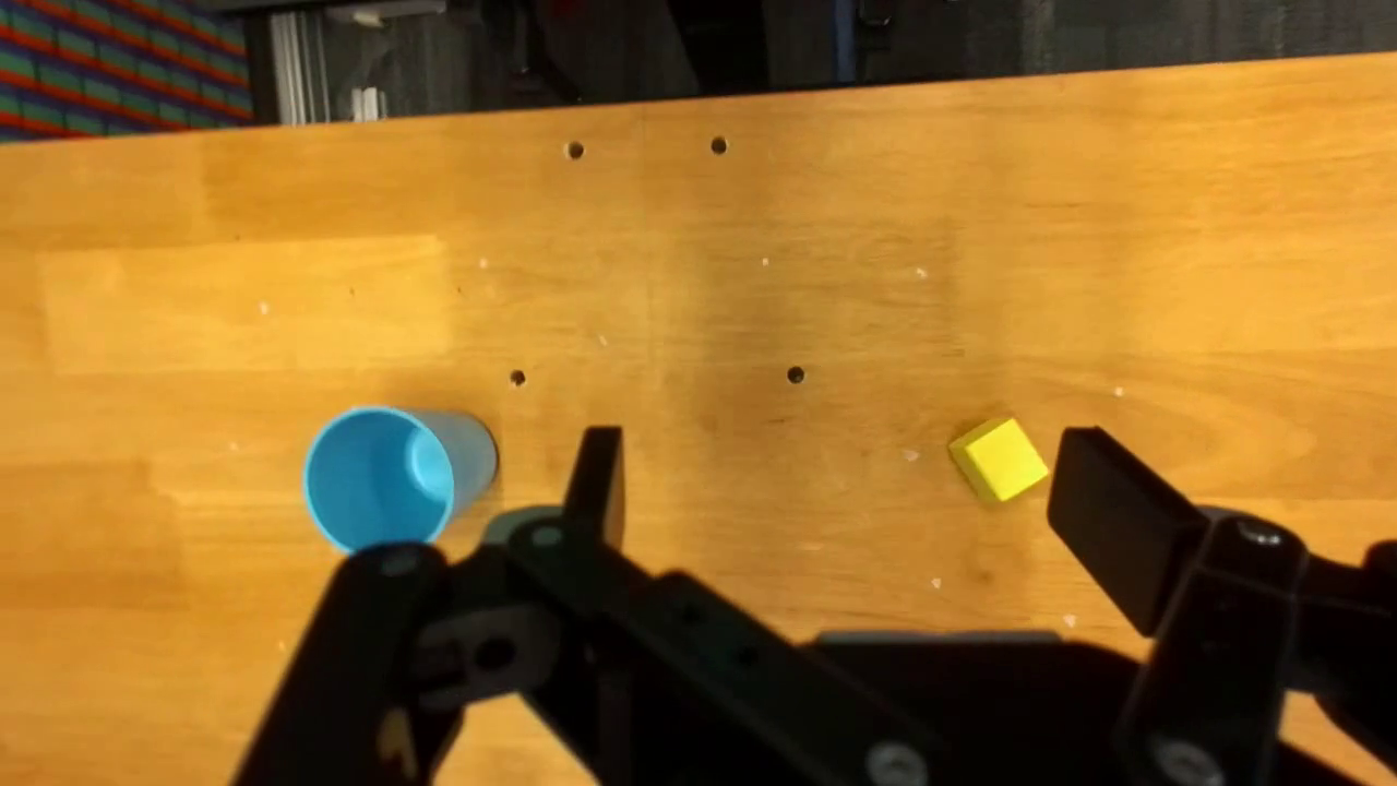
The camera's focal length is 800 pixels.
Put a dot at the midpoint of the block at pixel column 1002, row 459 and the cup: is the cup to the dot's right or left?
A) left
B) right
A)
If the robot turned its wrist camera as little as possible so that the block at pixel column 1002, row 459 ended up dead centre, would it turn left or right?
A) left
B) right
B)
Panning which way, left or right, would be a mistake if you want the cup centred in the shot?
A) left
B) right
B)
